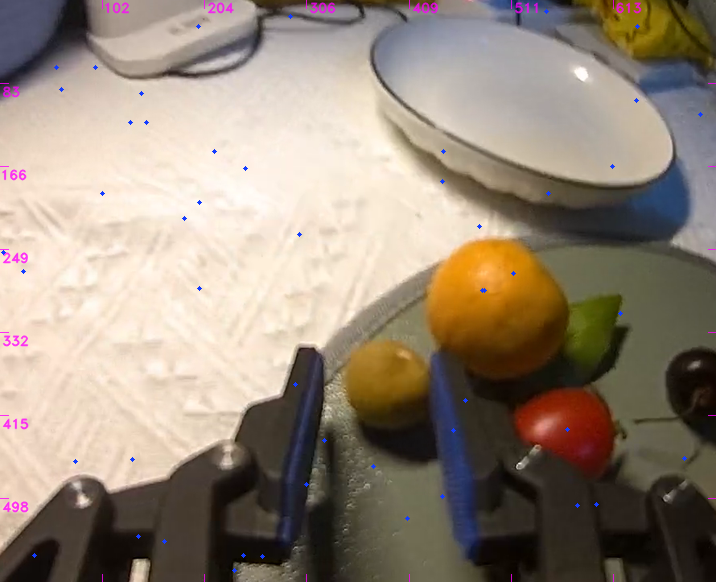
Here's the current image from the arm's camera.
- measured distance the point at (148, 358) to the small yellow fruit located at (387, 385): 3.1 inches
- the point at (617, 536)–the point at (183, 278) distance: 6.0 inches
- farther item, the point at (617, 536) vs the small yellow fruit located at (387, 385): the small yellow fruit located at (387, 385)
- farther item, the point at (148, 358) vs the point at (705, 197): the point at (705, 197)
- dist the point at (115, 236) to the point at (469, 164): 5.8 inches
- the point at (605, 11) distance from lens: 13.0 inches
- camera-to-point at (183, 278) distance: 6.6 inches
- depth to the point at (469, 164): 7.8 inches
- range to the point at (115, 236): 6.9 inches
